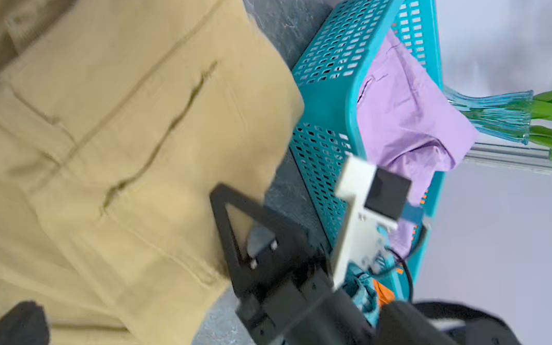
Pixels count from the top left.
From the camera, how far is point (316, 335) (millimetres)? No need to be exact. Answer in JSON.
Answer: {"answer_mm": 257}
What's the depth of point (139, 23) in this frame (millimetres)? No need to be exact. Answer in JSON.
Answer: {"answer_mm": 186}
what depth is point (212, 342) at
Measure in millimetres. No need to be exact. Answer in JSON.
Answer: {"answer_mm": 364}
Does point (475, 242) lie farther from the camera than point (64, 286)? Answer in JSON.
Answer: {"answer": true}
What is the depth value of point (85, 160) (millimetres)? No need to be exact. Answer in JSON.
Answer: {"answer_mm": 175}
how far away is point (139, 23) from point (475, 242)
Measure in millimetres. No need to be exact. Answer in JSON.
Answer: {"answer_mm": 892}
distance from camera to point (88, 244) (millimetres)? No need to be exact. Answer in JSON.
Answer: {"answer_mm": 193}
